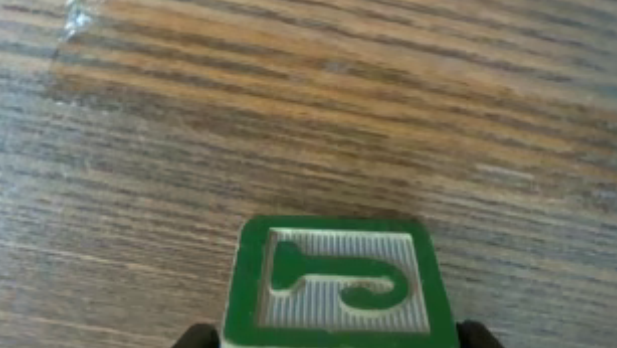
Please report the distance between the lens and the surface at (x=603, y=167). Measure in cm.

Approx. 10.1 centimetres.

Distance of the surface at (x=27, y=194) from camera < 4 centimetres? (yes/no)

No.

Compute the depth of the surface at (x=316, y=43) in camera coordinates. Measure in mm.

Approx. 93 millimetres.

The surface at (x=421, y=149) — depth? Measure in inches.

Approx. 4.0 inches.

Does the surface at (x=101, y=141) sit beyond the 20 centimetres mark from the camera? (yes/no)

No.

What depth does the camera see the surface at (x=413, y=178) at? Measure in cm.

Approx. 10.3 centimetres.

